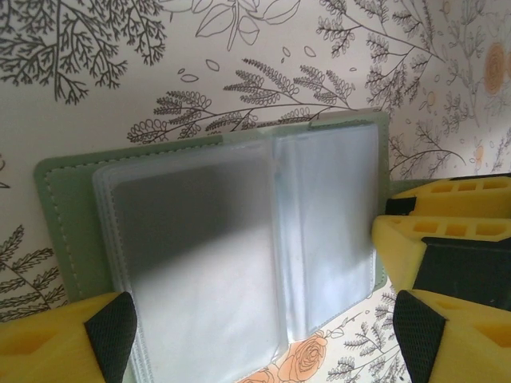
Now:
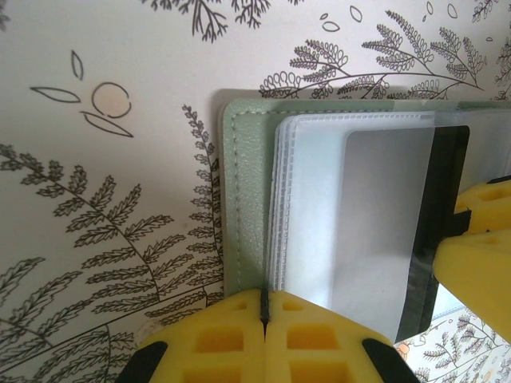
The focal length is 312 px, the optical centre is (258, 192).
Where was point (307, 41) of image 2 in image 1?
[168, 93]
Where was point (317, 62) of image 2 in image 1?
[181, 108]
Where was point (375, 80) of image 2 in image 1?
[242, 115]
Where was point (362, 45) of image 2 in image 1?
[224, 89]
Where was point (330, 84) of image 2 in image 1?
[196, 123]
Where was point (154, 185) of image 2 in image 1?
[36, 224]
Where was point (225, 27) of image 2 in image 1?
[86, 91]
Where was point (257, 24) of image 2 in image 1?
[117, 85]
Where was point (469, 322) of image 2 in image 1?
[387, 311]
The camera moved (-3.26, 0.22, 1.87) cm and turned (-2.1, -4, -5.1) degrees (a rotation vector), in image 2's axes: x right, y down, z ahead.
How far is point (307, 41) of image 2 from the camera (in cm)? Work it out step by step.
Same point in image 1: (168, 93)
Lens distortion: small
Corrected for the turn = (168, 93) rotated by (2.1, 4, 5.1) degrees = (200, 75)
Parallax in x = 200 - 307 = -107 px
Pixels from centre = 200 - 258 = -58 px
Depth = (focal length * move right - pixels from centre * move ahead) / parallax = (312 * (-3.26) - (-58) * 1.87) / (-107) = (-1017.12 - (-108.46)) / (-107) = -908.66 / (-107) = 8.5 cm
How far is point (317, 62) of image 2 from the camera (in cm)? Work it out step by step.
Same point in image 1: (181, 108)
Lens distortion: small
Corrected for the turn = (181, 108) rotated by (2.1, 4, 5.1) degrees = (211, 91)
Parallax in x = 211 - 317 = -106 px
Pixels from centre = 211 - 258 = -47 px
Depth = (focal length * move right - pixels from centre * move ahead) / parallax = (312 * (-3.26) - (-47) * 1.87) / (-106) = (-1017.12 - (-87.89)) / (-106) = -929.23 / (-106) = 8.8 cm
